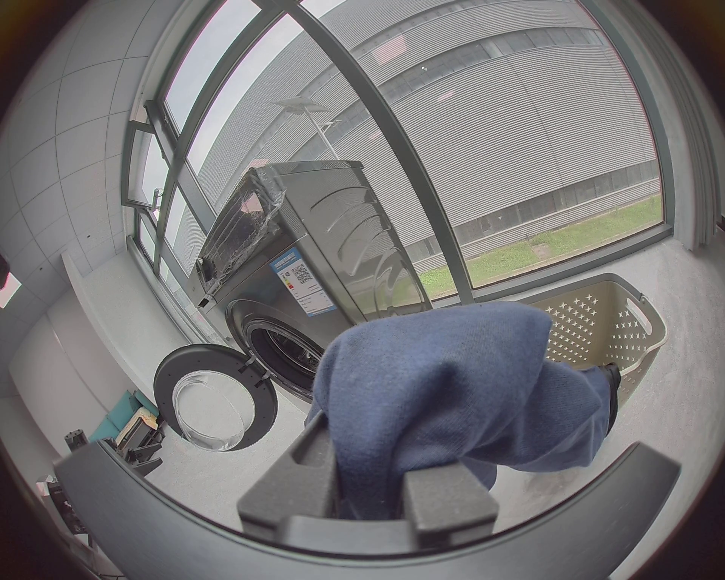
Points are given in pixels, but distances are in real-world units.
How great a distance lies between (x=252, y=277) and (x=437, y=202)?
2.347ft

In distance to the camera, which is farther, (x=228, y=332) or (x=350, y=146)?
(x=350, y=146)

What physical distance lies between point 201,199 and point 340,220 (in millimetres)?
1698

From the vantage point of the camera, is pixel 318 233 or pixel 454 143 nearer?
pixel 318 233

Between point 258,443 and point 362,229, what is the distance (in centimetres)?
126.3

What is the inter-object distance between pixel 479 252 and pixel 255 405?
3.906 feet

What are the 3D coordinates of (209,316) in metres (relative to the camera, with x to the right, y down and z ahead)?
(-0.518, 0.094, 0.553)

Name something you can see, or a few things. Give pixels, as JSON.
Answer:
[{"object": "blue garment", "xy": [445, 377]}]

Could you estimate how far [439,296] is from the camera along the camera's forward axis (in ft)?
3.603

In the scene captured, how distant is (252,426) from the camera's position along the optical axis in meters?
0.570

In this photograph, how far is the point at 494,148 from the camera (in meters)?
0.628

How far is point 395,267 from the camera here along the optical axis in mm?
492

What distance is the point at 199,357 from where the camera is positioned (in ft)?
1.603

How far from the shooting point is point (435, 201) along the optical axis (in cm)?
71.7

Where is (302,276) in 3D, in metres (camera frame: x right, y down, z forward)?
(-0.089, -0.018, 0.279)

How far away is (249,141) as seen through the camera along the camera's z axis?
935mm

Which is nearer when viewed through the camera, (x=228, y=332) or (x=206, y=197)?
(x=228, y=332)

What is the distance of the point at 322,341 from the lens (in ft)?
1.200
